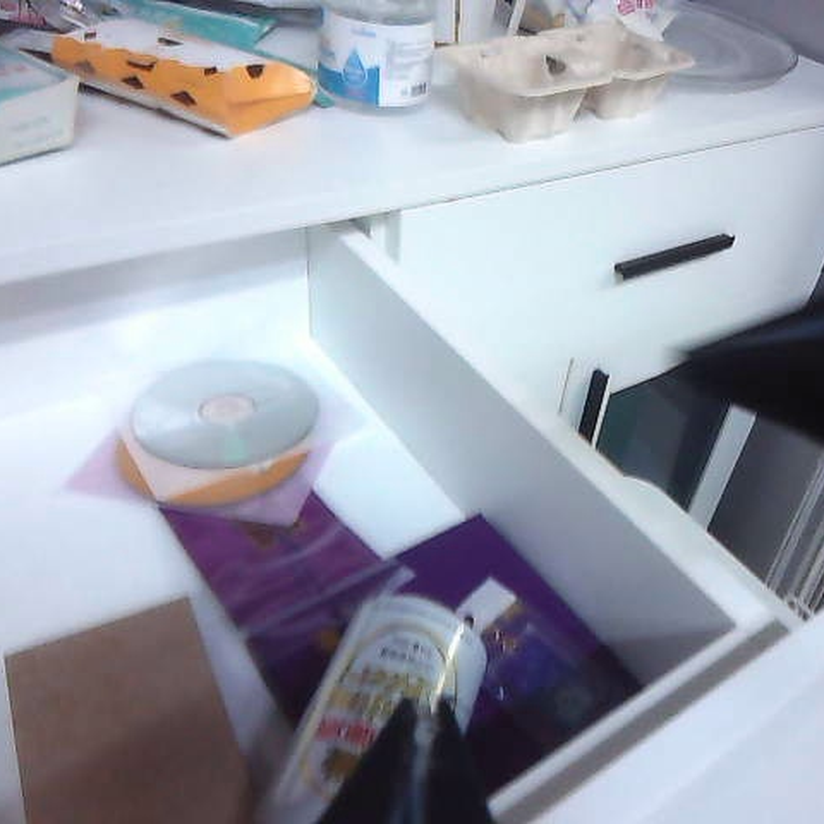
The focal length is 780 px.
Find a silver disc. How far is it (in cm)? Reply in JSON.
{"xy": [213, 412], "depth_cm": 53.3}
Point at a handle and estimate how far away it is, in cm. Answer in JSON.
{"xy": [713, 244], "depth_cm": 75.9}
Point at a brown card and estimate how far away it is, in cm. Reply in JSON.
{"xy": [121, 725], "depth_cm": 34.1}
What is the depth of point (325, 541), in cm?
45.2
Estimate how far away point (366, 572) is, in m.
0.429
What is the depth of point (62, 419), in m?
0.519
